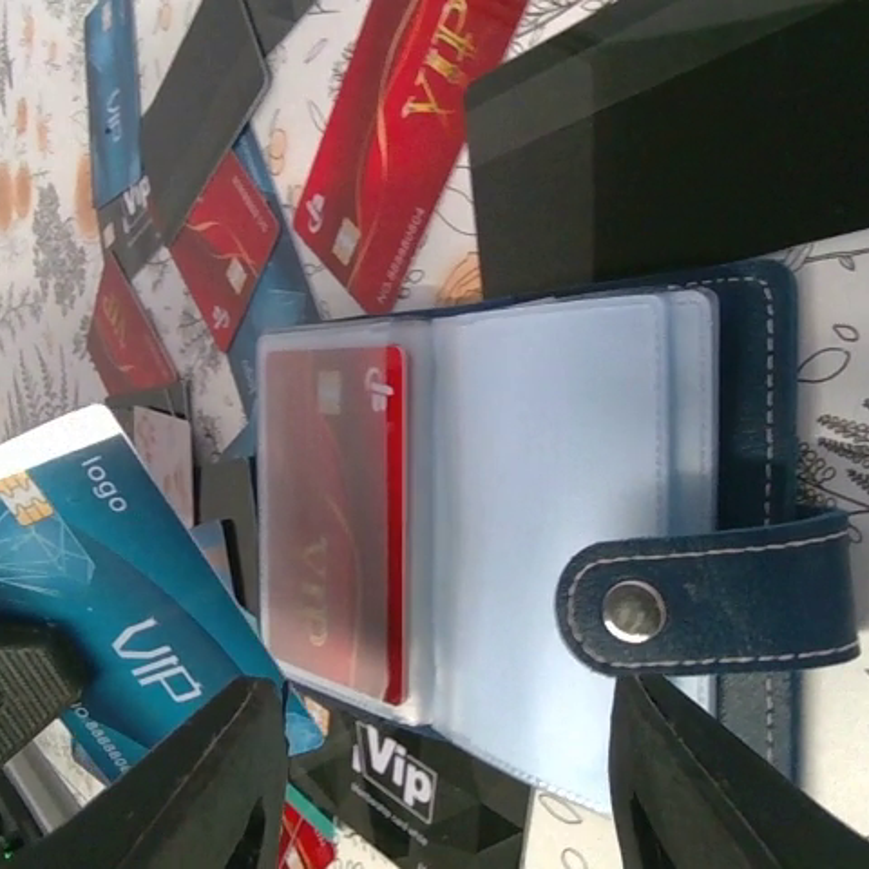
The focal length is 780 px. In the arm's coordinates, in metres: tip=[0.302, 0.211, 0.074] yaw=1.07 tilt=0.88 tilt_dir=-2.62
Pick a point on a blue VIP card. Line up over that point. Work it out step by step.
Blue VIP card: pixel (104, 76)
Where the gripper would land: (630, 655)
Error right in the image ≈ -0.274 m
Error up in the image ≈ 0.185 m
Image right, in the arm's axes = (cos(yaw), sin(yaw)) = (cos(1.07), sin(1.07)) = (0.480, 0.877)
Image up, in the arm's axes = (-sin(yaw), cos(yaw)) = (-0.877, 0.480)
Move = error right × image right + error up × image up = -0.274 × (0.480, 0.877) + 0.185 × (-0.877, 0.480) = (-0.294, -0.151) m
Goal = tip + move = (0.302, 0.211) + (-0.294, -0.151) = (0.008, 0.060) m
Length of the move = √((-0.294)² + (-0.151)²) = 0.331 m
Lined up before moving (within 0.02 m)? 0.331 ≥ 0.02, so no
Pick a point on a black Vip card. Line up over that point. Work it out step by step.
Black Vip card: pixel (216, 76)
Where the gripper would land: (630, 655)
Error right in the image ≈ -0.173 m
Error up in the image ≈ 0.152 m
Image right, in the arm's axes = (cos(yaw), sin(yaw)) = (cos(1.07), sin(1.07)) = (0.480, 0.877)
Image up, in the arm's axes = (-sin(yaw), cos(yaw)) = (-0.877, 0.480)
Move = error right × image right + error up × image up = -0.173 × (0.480, 0.877) + 0.152 × (-0.877, 0.480) = (-0.216, -0.079) m
Goal = tip + move = (0.302, 0.211) + (-0.216, -0.079) = (0.086, 0.132) m
Length of the move = √((-0.216)² + (-0.079)²) = 0.230 m
Lined up before moving (within 0.02 m)? 0.230 ≥ 0.02, so no
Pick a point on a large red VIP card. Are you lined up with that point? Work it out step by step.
Large red VIP card: pixel (429, 40)
Where the gripper would land: (630, 655)
Error right in the image ≈ -0.070 m
Error up in the image ≈ 0.127 m
Image right, in the arm's axes = (cos(yaw), sin(yaw)) = (cos(1.07), sin(1.07)) = (0.480, 0.877)
Image up, in the arm's axes = (-sin(yaw), cos(yaw)) = (-0.877, 0.480)
Move = error right × image right + error up × image up = -0.070 × (0.480, 0.877) + 0.127 × (-0.877, 0.480) = (-0.145, 0.000) m
Goal = tip + move = (0.302, 0.211) + (-0.145, 0.000) = (0.157, 0.211) m
Length of the move = √((-0.145)² + 0.000²) = 0.145 m
Lined up (within 0.02 m)? 0.145 ≥ 0.02, so no
